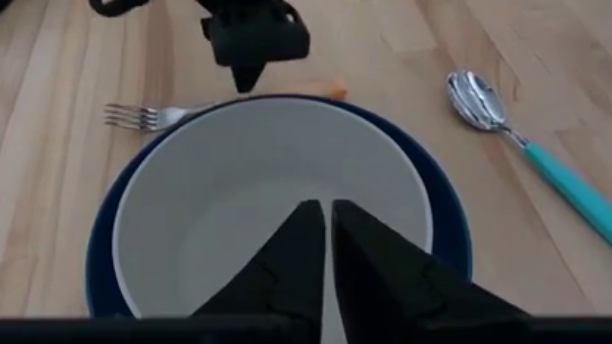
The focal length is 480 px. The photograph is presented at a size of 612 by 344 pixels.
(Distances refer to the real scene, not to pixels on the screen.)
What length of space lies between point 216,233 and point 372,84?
18.5 cm

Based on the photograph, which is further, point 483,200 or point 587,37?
point 587,37

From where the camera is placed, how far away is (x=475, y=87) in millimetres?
374

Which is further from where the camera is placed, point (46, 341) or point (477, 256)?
point (477, 256)

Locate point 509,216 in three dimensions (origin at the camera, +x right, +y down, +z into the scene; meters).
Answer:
(0.130, 0.028, 0.311)

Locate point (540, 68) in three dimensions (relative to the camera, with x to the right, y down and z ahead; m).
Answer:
(0.192, -0.086, 0.393)

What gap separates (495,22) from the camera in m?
0.45

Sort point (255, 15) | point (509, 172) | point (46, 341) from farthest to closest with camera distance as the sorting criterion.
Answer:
point (509, 172)
point (255, 15)
point (46, 341)

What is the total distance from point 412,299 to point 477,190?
27.5 cm

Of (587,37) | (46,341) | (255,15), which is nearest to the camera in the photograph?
(46,341)

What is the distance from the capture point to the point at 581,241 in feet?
0.99

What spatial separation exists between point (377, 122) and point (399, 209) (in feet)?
0.23

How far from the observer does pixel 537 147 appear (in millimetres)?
339

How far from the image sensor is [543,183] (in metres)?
0.33

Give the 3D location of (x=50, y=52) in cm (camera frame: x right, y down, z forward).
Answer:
(-24.9, -11.7, 44.6)

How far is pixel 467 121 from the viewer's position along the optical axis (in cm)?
36.1

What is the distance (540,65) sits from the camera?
396 mm

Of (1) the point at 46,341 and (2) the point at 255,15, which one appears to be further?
(2) the point at 255,15

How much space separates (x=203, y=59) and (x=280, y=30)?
19.9cm

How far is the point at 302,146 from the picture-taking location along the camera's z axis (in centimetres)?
31.3

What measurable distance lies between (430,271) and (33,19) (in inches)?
21.26

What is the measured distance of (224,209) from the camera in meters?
0.31

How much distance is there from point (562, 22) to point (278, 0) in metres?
0.31
